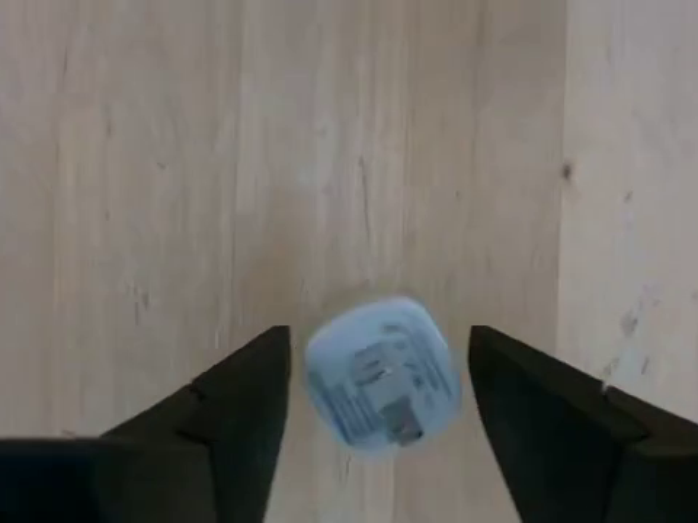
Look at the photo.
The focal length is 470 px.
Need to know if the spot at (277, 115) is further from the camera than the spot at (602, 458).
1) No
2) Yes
2)
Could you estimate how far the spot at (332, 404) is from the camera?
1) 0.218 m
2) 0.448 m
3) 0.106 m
3)
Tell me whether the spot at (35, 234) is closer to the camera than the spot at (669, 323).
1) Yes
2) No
1)
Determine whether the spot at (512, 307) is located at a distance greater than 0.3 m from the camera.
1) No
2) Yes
1)
